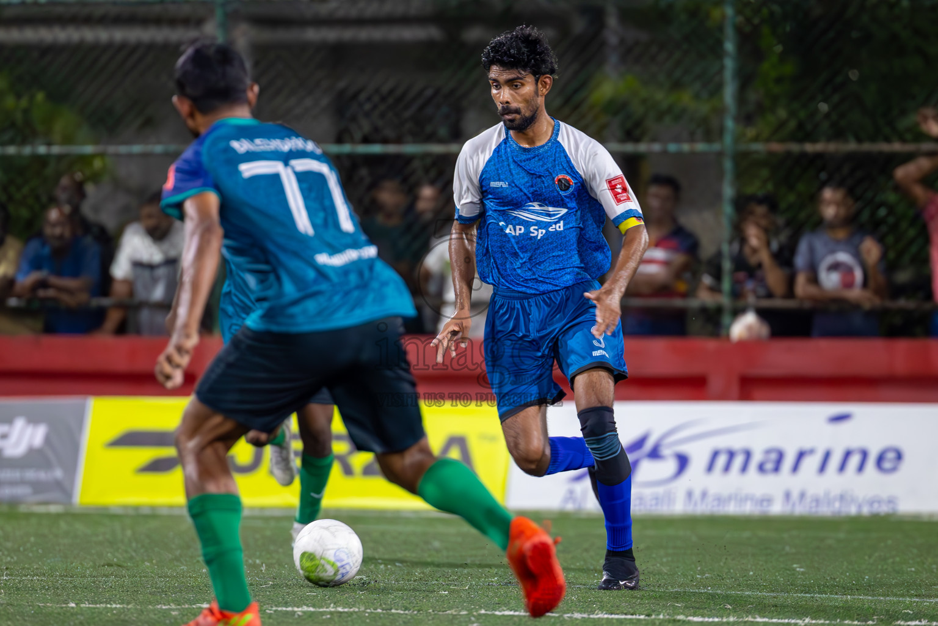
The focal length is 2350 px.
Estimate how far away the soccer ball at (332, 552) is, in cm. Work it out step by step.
Endpoints: (293, 552), (362, 552)
True size ~ 31.1 cm
Apparent size = 362 - 293 = 69 px
Depth = focal length * true size / apparent size = 2350 * 31.1 / 69 = 1059.2 cm
